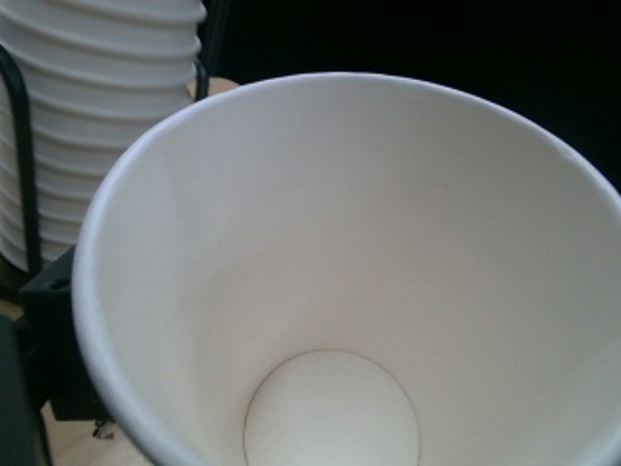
Prompt: What's the camera's distance to the surface at (317, 301)? Use inches. Format: JSON
Response: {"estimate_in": 4.9}

Prompt: What's the camera's distance to the surface at (457, 189)? Use inches. Format: JSON
Response: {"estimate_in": 3.7}

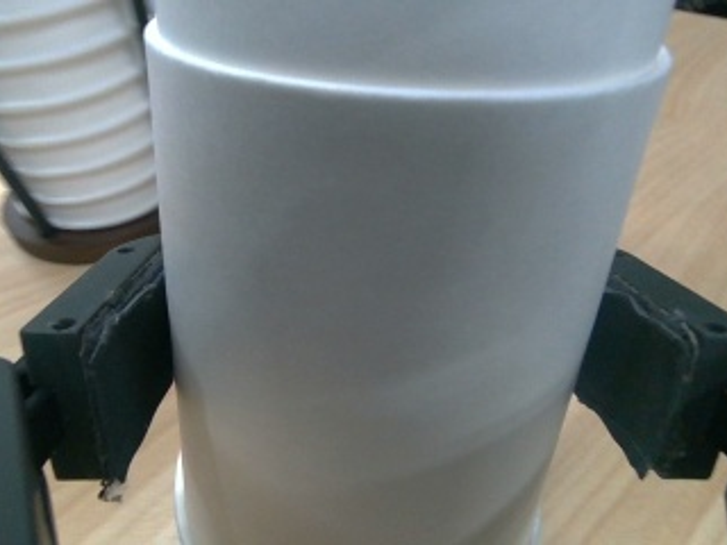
Prompt: What's the camera's distance to the surface at (216, 341)? Use inches. Format: JSON
Response: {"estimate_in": 2.6}

Prompt: What's the camera's distance to the surface at (423, 498)? Use inches. Format: JSON
Response: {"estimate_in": 2.9}

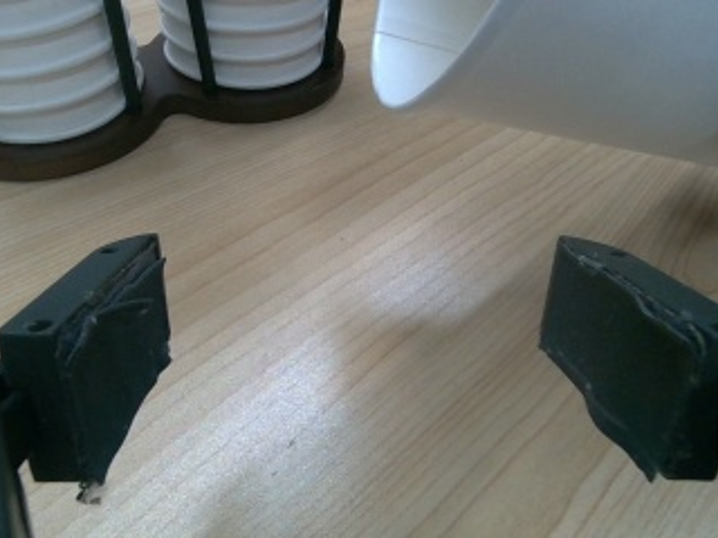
Prompt: What's the camera's distance to the surface at (321, 135)? Use inches. Format: JSON
Response: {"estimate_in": 9.5}

Prompt: What's the camera's distance to the surface at (176, 328)? Use inches. Format: JSON
Response: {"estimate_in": 6.5}

